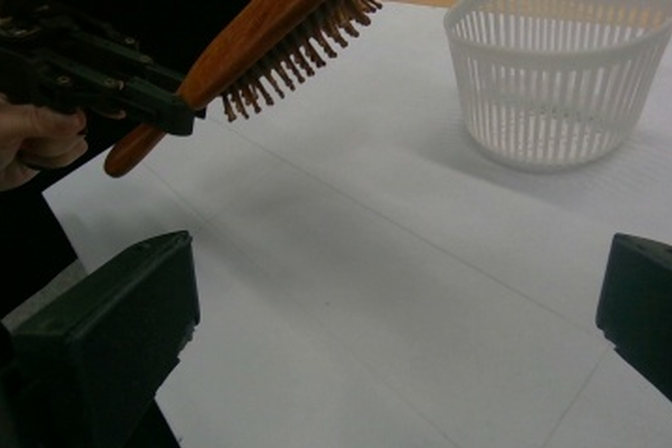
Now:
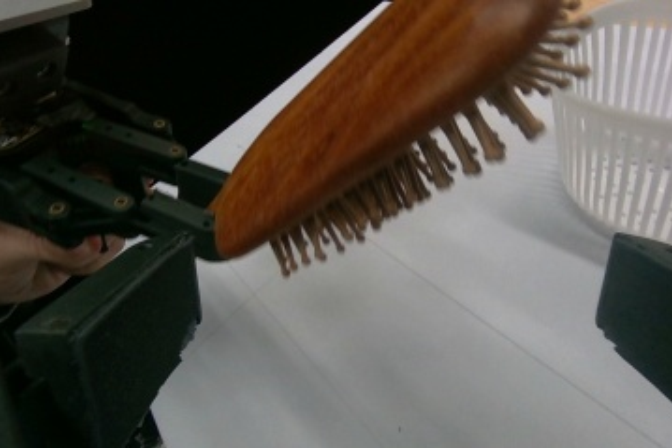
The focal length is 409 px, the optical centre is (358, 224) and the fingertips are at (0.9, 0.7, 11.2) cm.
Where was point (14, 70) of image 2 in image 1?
out of view
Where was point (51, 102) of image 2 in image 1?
[46, 12]
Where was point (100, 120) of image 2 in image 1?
[83, 32]
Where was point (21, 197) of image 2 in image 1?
[37, 68]
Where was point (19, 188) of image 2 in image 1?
[35, 62]
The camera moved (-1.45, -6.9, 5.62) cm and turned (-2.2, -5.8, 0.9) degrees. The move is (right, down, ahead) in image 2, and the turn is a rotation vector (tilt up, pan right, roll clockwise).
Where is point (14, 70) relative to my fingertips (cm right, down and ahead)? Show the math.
Match in image 1: out of view, so can't triangulate
Estimated depth ~ 16.6 cm
Right of the camera ~ -14.2 cm
Down from the camera ~ -6.3 cm
From the fingertips = (right, down, depth) - fingertips = (-14.2, -6.3, 16.6) - (0.9, 0.7, 11.2) = (-15.1, -7.0, 5.4) cm
Between the fingers? no
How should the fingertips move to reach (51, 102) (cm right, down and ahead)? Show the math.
Match in image 1: (46, 12)
Lens distortion: small
With the camera's turn undone = (46, 12) rotated by (2.2, 5.8, -0.9) degrees = (99, 12)
Shift in y = 12 - 102 = -90 px
Pixels from centre = 12 - 224 = -212 px
Depth = (focal length * move down - pixels from centre * move ahead) / shift = (409 * (-6.9) - (-212) * 5.62) / (-90) = (-2822.1 - (-1191.44)) / (-90) = -1630.66 / (-90) = 18.1 cm
Right of the camera ~ -13.8 cm
Down from the camera ~ -5.5 cm
From the fingertips = (right, down, depth) - fingertips = (-13.8, -5.5, 18.1) - (0.9, 0.7, 11.2) = (-14.7, -6.2, 6.9) cm
Between the fingers? no
